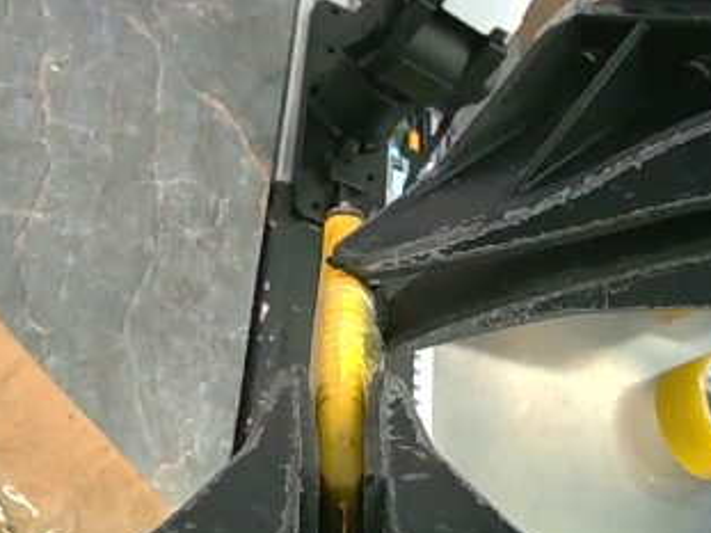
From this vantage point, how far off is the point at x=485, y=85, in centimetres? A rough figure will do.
57 centimetres
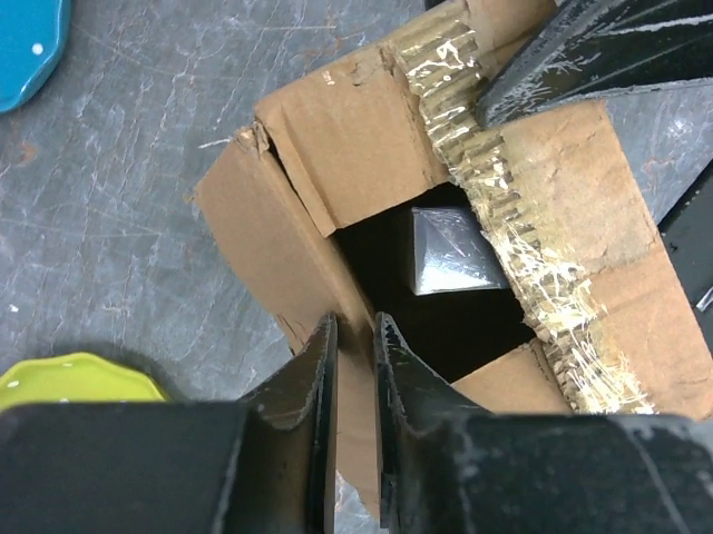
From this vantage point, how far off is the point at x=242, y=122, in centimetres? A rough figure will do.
34 centimetres
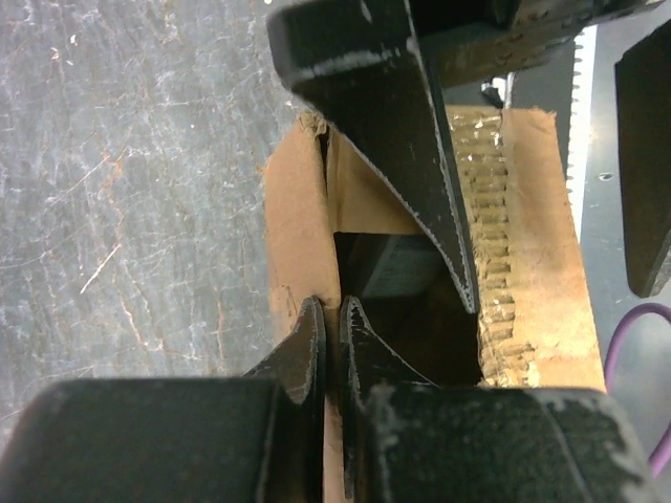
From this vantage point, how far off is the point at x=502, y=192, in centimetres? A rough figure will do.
14 centimetres
